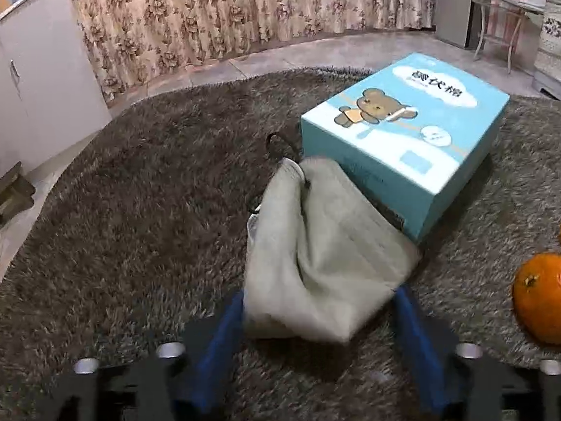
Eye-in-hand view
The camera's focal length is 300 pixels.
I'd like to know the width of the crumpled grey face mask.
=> Maybe 66 mm.
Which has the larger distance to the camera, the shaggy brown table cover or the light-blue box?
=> That's the shaggy brown table cover.
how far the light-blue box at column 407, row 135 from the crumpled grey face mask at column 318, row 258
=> Just about 64 mm.
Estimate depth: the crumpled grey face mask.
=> The crumpled grey face mask sits about 106 mm away.
